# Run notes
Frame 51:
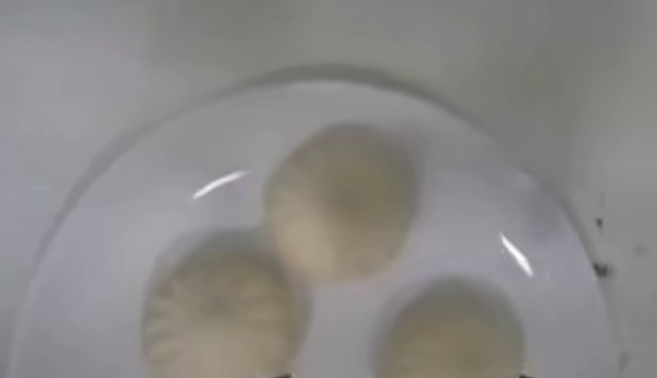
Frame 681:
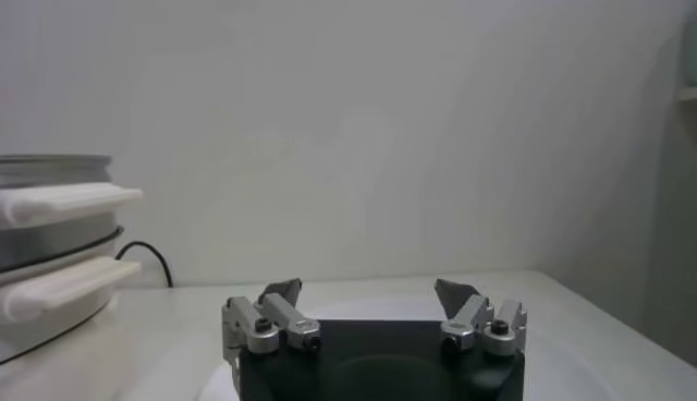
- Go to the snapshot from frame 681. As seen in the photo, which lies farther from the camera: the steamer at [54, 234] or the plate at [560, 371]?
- The plate
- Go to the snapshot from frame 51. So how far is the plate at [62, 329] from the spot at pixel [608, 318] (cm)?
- 29.3 cm
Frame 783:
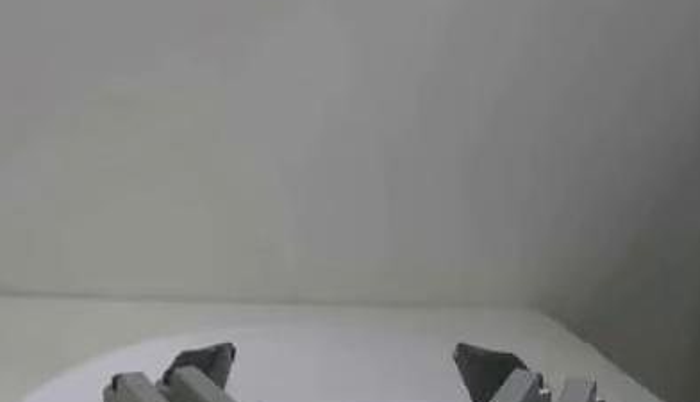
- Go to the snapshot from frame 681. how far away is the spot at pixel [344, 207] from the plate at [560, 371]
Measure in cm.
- 37.6 cm
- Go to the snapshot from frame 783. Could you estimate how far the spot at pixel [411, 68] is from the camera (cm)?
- 61.3 cm
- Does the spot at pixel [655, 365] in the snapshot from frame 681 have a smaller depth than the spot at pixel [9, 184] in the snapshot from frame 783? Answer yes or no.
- Yes
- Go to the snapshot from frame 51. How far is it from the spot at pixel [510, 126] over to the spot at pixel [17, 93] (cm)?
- 27.6 cm
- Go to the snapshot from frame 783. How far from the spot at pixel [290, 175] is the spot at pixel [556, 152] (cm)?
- 28.8 cm
